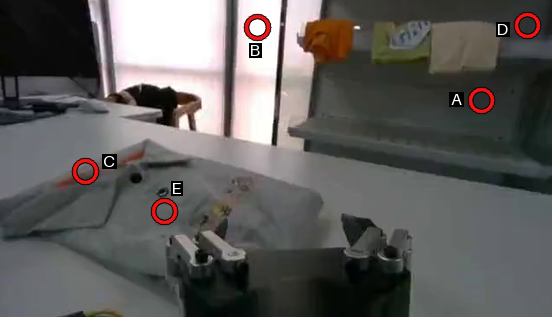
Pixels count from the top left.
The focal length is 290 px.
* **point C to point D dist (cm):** 155.8
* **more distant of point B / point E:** point B
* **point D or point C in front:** point C
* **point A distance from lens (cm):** 123.2
